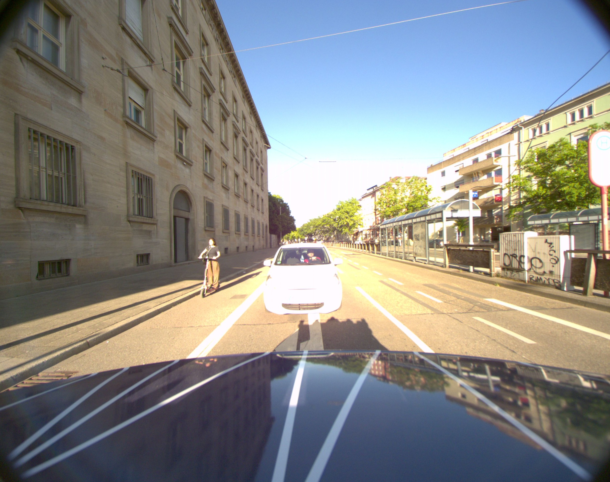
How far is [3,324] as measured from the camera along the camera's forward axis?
13.9 ft

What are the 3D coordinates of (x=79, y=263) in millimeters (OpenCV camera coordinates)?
(-7385, 653, 6975)

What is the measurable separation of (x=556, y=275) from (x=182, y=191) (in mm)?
16061

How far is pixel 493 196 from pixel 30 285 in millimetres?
42084

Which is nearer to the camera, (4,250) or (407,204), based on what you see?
(4,250)

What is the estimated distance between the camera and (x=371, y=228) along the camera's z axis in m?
64.9

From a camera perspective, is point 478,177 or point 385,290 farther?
point 478,177

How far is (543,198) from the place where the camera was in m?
22.4

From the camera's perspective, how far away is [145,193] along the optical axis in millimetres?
10150

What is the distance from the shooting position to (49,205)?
21.4 feet

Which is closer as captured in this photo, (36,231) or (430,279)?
(36,231)

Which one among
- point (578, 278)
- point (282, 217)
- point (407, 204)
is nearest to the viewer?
point (578, 278)

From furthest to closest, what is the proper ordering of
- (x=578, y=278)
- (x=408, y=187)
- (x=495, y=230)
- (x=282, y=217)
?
(x=282, y=217) → (x=408, y=187) → (x=495, y=230) → (x=578, y=278)

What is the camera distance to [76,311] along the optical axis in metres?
4.98

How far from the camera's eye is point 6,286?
530 cm

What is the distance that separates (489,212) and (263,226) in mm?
35015

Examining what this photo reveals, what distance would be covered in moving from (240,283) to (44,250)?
18.4ft

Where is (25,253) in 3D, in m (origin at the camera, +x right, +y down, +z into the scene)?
(-7.42, 0.27, 5.67)

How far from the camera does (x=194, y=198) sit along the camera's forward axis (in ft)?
46.5

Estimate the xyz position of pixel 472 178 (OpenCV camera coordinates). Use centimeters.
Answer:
(2664, -1047, 3430)

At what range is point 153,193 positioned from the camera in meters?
10.4

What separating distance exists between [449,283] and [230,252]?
1791cm

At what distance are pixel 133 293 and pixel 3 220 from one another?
327 centimetres
